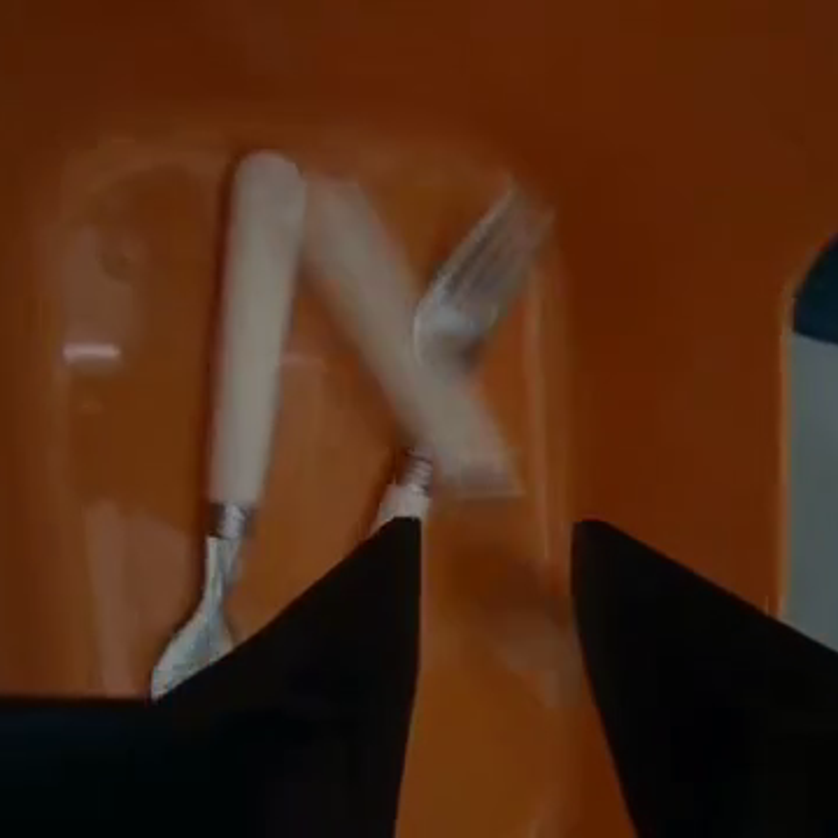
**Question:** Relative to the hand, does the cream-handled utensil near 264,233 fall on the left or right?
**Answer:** left

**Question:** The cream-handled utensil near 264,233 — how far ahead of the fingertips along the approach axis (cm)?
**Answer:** 8.9 centimeters

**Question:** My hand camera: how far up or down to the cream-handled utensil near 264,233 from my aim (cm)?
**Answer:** up by 3.7 centimeters

